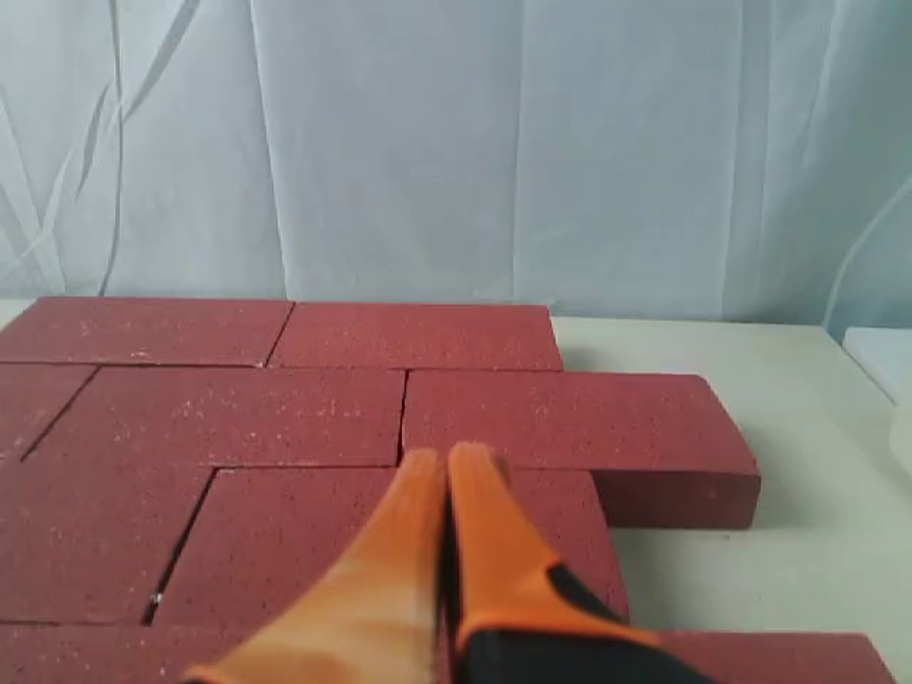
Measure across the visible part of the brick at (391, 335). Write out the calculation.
Physical size ≈ 23.3 cm
Endpoints: (283, 334), (553, 338)
Apparent size = √((553 - 283)² + (338 - 334)²) = 270 px
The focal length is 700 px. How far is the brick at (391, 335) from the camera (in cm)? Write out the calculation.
Depth = focal length · physical size / apparent size = 700 · 23.3 / 270 = 60.4 cm
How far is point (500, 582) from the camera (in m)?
0.077
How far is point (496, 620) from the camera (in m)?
0.069
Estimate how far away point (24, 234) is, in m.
0.753
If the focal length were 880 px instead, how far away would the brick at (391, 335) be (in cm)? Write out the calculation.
Depth = focal length · physical size / apparent size = 880 · 23.3 / 270 = 75.9 cm
